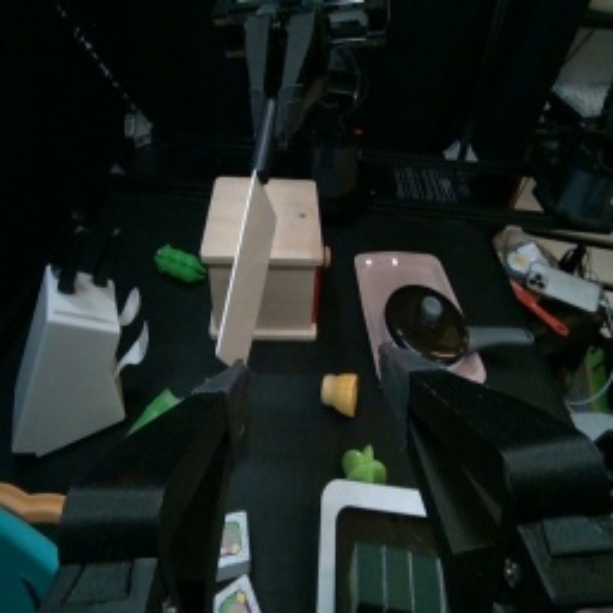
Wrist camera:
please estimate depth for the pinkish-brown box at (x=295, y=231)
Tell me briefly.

Estimated at 40.4 centimetres.

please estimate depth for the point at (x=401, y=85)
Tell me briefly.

Estimated at 62.4 centimetres.

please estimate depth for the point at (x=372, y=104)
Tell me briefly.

Estimated at 63.8 centimetres.

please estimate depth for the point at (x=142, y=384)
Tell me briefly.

Estimated at 38.2 centimetres.

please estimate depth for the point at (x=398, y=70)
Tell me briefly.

Estimated at 61.3 centimetres.

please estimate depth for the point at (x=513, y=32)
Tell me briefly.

Estimated at 58.6 centimetres.

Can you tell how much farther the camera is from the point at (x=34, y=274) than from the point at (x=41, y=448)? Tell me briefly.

Just about 12.8 centimetres.

